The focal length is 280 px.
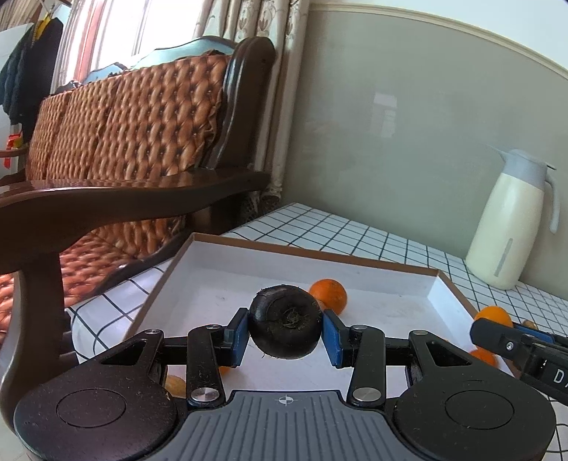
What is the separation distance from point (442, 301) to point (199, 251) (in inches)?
12.35

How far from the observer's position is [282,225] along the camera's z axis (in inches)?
20.50

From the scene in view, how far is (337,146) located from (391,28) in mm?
346

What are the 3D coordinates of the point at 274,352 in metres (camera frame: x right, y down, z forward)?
(-0.005, 0.059, 0.126)

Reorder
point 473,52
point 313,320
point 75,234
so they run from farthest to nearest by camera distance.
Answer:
point 473,52, point 75,234, point 313,320

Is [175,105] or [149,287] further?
[175,105]

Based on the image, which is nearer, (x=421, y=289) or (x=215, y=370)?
(x=215, y=370)

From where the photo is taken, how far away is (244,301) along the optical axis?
281mm

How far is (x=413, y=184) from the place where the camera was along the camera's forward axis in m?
0.578

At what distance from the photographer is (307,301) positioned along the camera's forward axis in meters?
0.138

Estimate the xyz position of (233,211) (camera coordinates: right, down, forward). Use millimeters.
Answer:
(-115, -43, 622)

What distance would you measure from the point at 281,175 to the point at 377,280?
0.429 m

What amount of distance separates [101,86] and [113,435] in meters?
1.095

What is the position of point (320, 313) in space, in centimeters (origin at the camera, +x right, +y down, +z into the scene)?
(1.9, 4.2, 13.4)

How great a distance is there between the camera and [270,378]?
19.4 centimetres

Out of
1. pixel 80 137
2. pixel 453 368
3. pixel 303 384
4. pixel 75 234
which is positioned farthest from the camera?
pixel 80 137

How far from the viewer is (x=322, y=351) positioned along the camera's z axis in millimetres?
230

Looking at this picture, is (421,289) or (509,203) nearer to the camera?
(421,289)

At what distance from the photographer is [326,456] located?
1.53 inches

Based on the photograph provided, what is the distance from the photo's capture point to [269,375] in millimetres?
197

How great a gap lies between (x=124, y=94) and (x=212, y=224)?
0.550 m

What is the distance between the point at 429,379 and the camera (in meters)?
0.059

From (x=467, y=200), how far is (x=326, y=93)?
1.368 ft
